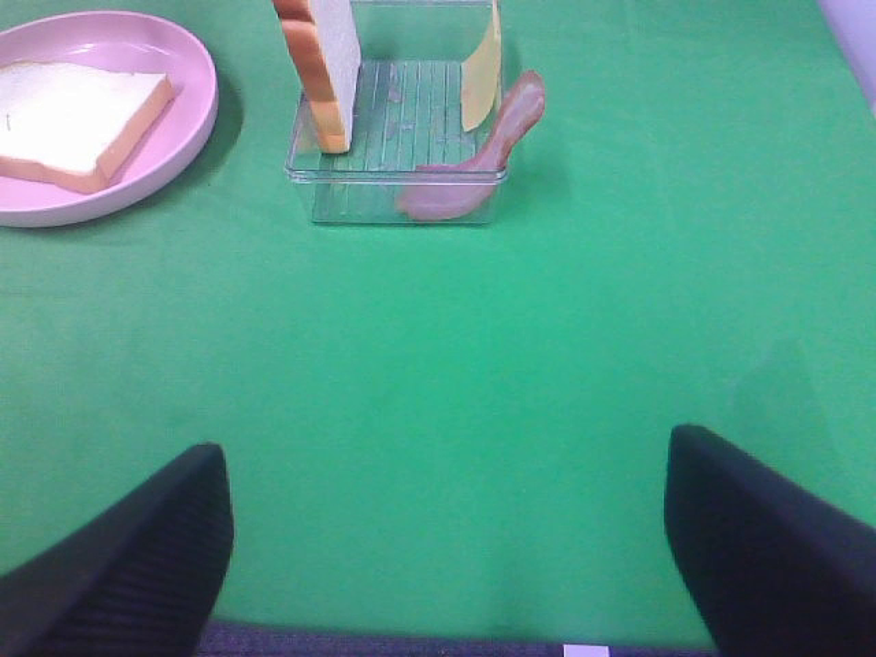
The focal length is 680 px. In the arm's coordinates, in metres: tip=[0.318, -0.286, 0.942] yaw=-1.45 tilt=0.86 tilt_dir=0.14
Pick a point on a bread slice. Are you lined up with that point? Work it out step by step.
Bread slice: at (74, 119)
Going straight down, the gripper lands at: (436, 601)
Error right in the image ≈ -0.237 m
Error up in the image ≈ 0.298 m
Image right, in the arm's axes = (cos(yaw), sin(yaw)) = (cos(-1.45), sin(-1.45)) = (0.121, -0.993)
Image up, in the arm's axes = (-sin(yaw), cos(yaw)) = (0.993, 0.121)
Move = error right * image right + error up * image up = -0.237 * (0.121, -0.993) + 0.298 * (0.993, 0.121) = (0.267, 0.271) m
Target = tip + move = (0.318, -0.286) + (0.267, 0.271) = (0.585, -0.015) m
Distance to move = sqrt(0.267^2 + 0.271^2) = 0.380 m
Lined up (within 0.02 m)? 0.380 >= 0.02, so no
